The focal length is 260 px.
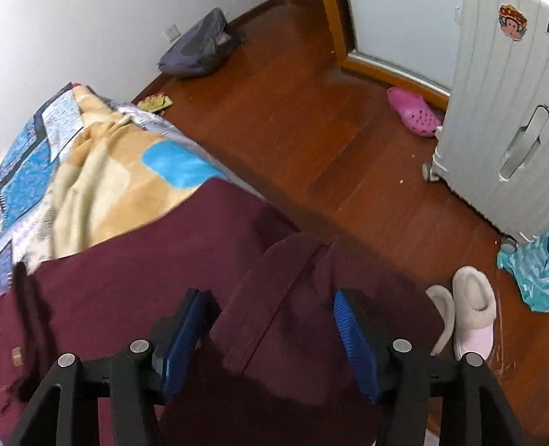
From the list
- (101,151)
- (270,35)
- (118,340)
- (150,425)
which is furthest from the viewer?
(270,35)

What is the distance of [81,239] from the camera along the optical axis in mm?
169

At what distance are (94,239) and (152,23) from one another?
155.3 centimetres

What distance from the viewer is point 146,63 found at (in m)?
1.193

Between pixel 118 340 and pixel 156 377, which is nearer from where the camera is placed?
pixel 156 377

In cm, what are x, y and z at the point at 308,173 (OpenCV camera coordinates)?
(10.5, -15.4, 78.8)

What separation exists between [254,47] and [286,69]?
363 millimetres

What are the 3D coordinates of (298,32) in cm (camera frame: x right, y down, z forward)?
(14.4, -107.4, 118.0)

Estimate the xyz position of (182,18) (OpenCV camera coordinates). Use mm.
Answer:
(-538, -1240, 1144)

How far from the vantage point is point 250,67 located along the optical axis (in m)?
1.126

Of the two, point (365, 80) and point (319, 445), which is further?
point (365, 80)

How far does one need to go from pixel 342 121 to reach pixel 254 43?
0.856 m

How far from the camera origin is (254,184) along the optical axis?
83.1cm

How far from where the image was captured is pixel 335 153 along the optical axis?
78.8 centimetres

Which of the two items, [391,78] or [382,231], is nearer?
[382,231]

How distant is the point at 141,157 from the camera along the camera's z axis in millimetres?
228

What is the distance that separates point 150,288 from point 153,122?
51.9 centimetres

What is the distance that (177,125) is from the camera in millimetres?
1089

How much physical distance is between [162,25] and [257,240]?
1642 millimetres

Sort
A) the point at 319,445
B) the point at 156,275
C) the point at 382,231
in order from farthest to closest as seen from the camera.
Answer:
the point at 382,231, the point at 156,275, the point at 319,445

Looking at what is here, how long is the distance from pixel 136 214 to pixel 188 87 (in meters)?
1.322

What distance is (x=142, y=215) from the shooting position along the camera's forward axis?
165mm

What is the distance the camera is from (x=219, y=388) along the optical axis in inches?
3.31
